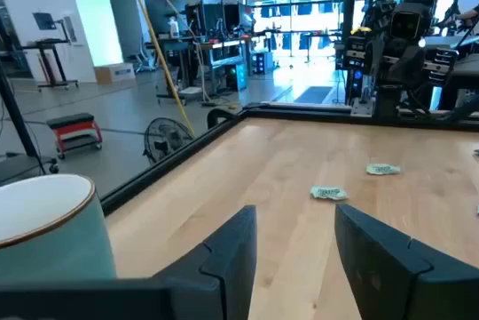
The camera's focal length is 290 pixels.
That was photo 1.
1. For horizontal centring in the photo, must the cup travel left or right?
Right.
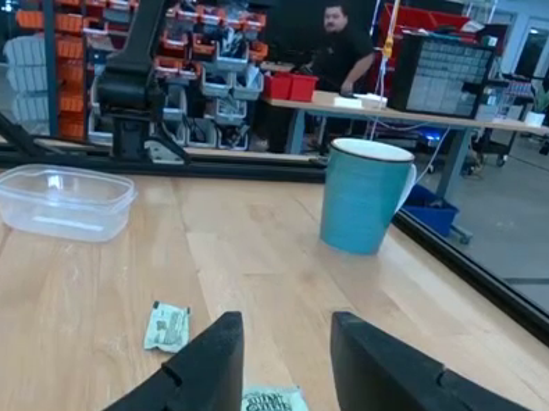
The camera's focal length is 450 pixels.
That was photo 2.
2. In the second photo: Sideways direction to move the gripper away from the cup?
Left.
